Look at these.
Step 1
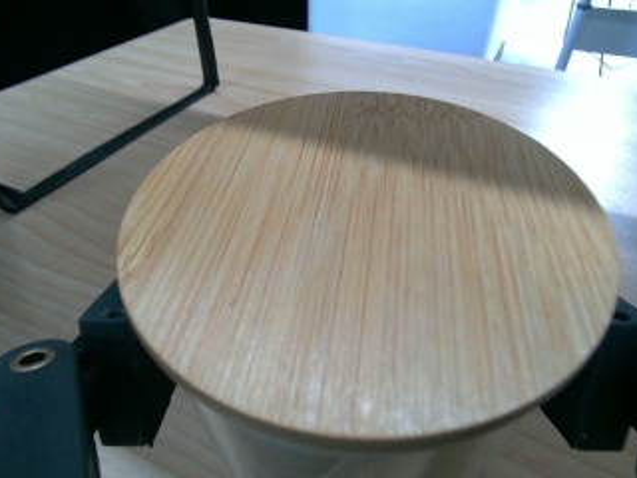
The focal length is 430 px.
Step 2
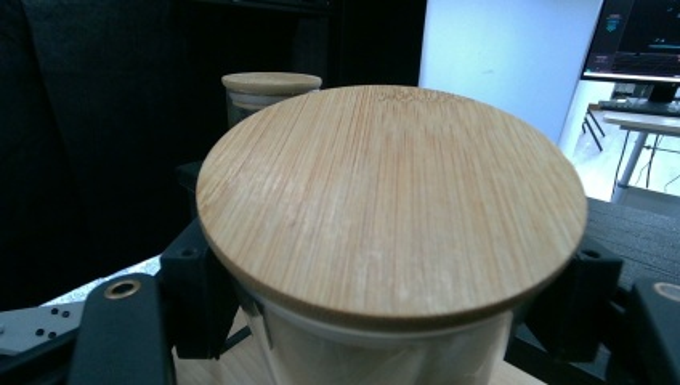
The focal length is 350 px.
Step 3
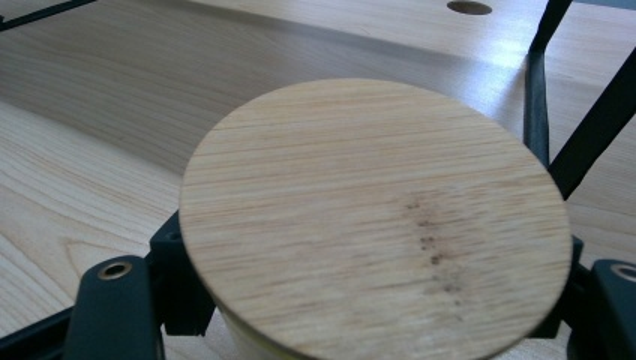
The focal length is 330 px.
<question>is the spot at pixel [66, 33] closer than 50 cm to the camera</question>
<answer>Yes.</answer>
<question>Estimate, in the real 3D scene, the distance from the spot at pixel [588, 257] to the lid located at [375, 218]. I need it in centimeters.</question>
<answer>~14.8 cm.</answer>
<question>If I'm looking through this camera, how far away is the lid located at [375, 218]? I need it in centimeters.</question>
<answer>~5.1 cm.</answer>
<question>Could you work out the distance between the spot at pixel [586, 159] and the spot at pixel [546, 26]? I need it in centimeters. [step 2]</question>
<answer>~215.3 cm.</answer>
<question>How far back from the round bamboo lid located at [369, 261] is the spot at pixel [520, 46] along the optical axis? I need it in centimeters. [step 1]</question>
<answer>~236.3 cm.</answer>
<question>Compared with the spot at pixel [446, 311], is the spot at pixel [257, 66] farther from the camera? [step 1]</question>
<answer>Yes.</answer>
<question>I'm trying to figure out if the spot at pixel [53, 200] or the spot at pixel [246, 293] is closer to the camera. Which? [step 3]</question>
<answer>The spot at pixel [246, 293].</answer>
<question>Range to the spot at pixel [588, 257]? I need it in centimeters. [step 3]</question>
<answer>~14.4 cm.</answer>
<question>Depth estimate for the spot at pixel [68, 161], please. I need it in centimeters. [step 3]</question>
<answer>~18.1 cm.</answer>
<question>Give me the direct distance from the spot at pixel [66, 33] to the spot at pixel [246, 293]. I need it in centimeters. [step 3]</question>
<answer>~37.5 cm.</answer>
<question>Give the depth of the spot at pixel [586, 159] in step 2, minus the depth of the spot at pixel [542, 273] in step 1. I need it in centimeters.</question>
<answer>301.7 cm.</answer>
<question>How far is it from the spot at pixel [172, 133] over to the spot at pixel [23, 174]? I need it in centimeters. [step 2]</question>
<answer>~40.5 cm.</answer>
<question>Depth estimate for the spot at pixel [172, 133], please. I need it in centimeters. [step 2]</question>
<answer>~117.7 cm.</answer>
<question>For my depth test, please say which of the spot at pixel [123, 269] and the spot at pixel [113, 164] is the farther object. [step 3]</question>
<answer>The spot at pixel [113, 164].</answer>
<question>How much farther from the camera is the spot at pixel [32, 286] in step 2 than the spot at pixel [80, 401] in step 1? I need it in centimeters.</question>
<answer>96.2 cm.</answer>
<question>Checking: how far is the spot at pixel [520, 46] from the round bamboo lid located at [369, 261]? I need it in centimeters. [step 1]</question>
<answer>~282.5 cm.</answer>
